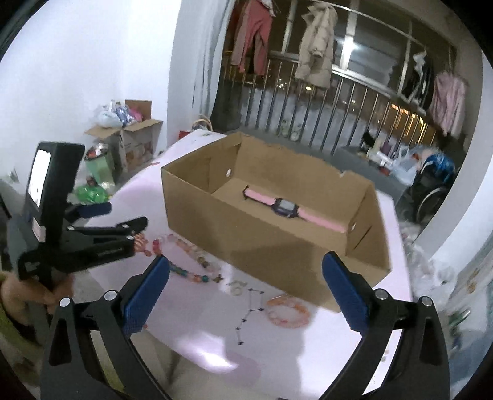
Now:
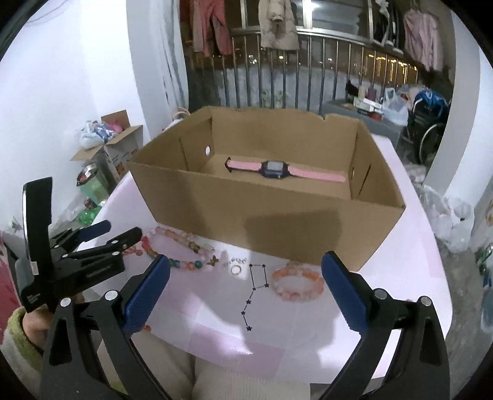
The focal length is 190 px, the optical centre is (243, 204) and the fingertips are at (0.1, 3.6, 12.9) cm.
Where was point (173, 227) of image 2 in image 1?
[185, 239]
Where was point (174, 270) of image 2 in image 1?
[180, 278]
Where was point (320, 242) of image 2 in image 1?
[313, 283]
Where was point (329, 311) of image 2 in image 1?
[309, 340]
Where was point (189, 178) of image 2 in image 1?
[211, 200]
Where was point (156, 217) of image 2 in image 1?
[170, 225]
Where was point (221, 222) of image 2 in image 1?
[230, 245]
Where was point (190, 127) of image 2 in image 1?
[221, 149]
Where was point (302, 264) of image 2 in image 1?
[294, 298]
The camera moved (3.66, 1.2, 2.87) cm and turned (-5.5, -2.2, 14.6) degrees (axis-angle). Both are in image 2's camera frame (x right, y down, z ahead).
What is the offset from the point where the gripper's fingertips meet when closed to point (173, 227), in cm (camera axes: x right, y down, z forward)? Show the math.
Same point in image 1: (185, 239)
Lens distortion: small
With the camera's turn undone = (185, 239) rotated by (5.5, 2.2, -14.6) degrees = (202, 233)
Disparity in x = 202 - 173 = 29 px
Pixels from centre = 202 - 243 = -41 px
Depth = (focal length × move right - pixels from centre × move ahead) / disparity = (190 × 3.66 - (-41) × 2.87) / 29 = (695.4 - (-117.67)) / 29 = 813.07 / 29 = 28.0 cm
Right of the camera ≈ -10.8 cm
Down from the camera ≈ 3.7 cm
Offset = (right, down, depth) - fingertips = (-10.8, 3.7, 28.0) - (0.1, 3.6, 12.9) = (-10.9, 0.1, 15.1) cm
Is that point where the fingertips would close? no
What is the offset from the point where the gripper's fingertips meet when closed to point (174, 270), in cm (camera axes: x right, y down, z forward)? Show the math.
Same point in image 1: (180, 278)
Lens distortion: too large to triangulate
Depth by eye ≈ 22.1 cm
Right of the camera ≈ -8.8 cm
Down from the camera ≈ 8.5 cm
Offset = (right, down, depth) - fingertips = (-8.8, 8.5, 22.1) - (0.1, 3.6, 12.9) = (-8.9, 4.9, 9.2) cm
Is that point where the fingertips would close? no
